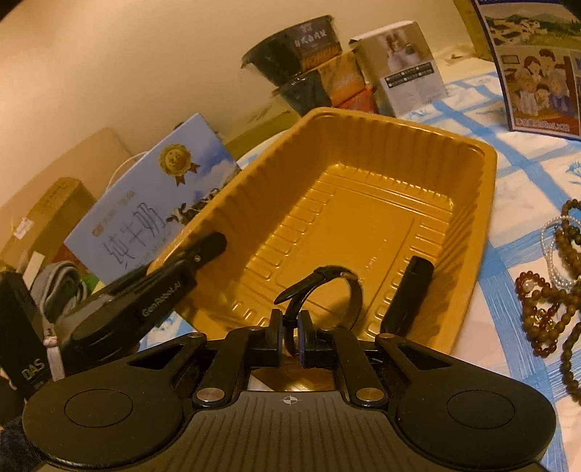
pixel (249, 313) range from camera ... 23.8 cm
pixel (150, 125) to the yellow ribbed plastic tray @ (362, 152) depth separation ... 81.5 cm
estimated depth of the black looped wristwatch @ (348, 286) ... 22.6 cm
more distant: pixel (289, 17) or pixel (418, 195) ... Pixel (289, 17)
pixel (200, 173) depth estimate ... 36.2 cm
